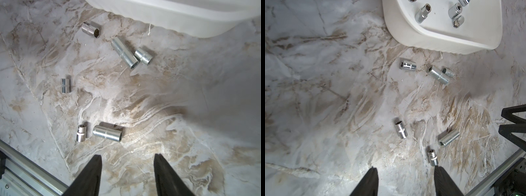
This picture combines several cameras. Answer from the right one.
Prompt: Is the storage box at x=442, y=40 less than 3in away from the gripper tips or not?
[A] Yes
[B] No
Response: [B] No

